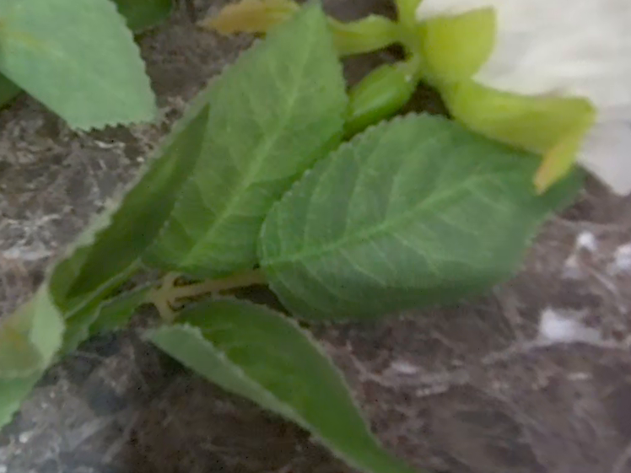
(1) What's the distance to the spot at (350, 292) from the camera position, in meters?
Solution: 0.109 m
(2) What's the distance to the spot at (132, 429) from the camera position, in meters?
Solution: 0.115 m
(3) Distance, the spot at (271, 235) to the spot at (350, 292), in meters?
Solution: 0.018 m
